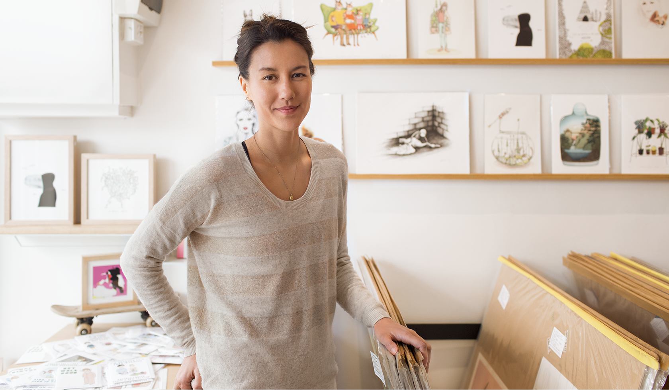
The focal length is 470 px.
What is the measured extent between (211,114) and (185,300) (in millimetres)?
822

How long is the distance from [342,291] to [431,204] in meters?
0.89

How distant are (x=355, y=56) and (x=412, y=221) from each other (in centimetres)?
74

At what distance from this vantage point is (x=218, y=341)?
1091mm

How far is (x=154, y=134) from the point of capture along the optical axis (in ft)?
6.64

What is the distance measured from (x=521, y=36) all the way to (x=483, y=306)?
1170 millimetres

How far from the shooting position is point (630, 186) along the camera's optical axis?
204 centimetres

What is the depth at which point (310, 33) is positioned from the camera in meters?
1.96

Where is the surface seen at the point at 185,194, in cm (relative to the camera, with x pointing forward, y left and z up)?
(102, 32, 0)

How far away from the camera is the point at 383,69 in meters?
2.00

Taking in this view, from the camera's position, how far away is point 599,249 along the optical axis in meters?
2.06

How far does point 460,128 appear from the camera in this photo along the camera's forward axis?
2004 millimetres

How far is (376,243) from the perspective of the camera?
6.71ft

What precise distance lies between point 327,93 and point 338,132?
0.17 m

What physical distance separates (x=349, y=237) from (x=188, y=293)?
99 centimetres

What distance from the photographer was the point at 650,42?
198 cm

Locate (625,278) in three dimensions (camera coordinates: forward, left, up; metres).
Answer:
(1.64, -1.02, -0.29)

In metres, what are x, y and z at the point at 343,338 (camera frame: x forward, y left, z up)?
(2.02, -0.04, -0.62)
